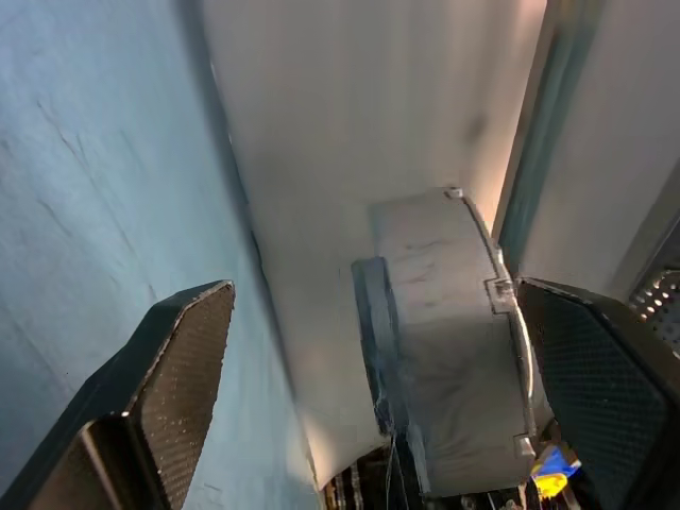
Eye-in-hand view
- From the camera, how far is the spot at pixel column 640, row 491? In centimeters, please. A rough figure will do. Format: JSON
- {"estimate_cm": 6}
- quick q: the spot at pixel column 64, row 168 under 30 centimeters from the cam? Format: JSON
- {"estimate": true}
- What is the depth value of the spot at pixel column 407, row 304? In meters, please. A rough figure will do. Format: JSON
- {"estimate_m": 0.10}
